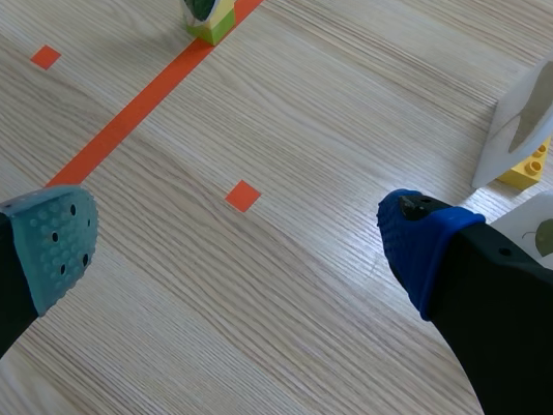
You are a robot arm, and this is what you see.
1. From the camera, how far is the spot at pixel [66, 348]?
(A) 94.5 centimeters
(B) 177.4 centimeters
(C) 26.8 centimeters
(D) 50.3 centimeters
C
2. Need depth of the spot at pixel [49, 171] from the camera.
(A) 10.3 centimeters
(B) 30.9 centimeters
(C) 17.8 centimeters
B
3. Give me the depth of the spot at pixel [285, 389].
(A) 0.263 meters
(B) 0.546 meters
A
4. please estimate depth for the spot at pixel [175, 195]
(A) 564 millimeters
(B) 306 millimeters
B
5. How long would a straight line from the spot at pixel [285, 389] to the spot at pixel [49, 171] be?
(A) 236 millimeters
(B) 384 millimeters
A
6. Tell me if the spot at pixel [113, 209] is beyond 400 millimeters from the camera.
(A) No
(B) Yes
A
